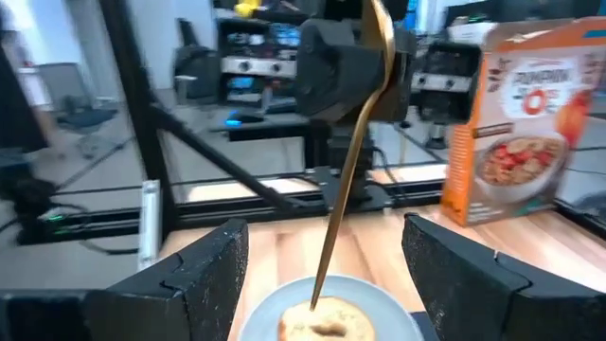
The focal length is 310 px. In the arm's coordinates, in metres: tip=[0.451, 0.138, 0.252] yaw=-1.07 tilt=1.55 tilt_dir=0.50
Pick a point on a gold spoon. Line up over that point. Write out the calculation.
Gold spoon: at (377, 25)
Spot straight below the gripper: below the picture
Gap right in the picture ≈ 0.028 m
Gap up in the picture ≈ 0.058 m
Picture right, in the arm's axes = (cos(yaw), sin(yaw)) = (cos(-1.07), sin(-1.07)) = (0.480, -0.877)
Picture up, in the arm's axes = (-sin(yaw), cos(yaw)) = (0.877, 0.480)
Move = gap right × picture right + gap up × picture up = 0.028 × (0.480, -0.877) + 0.058 × (0.877, 0.480) = (0.064, 0.003) m
Goal = tip + move = (0.451, 0.138) + (0.064, 0.003) = (0.515, 0.141) m
Length of the move = √(0.064² + 0.003²) = 0.064 m
Lined up already (within 0.02 m)? 0.064 ≥ 0.02, so no
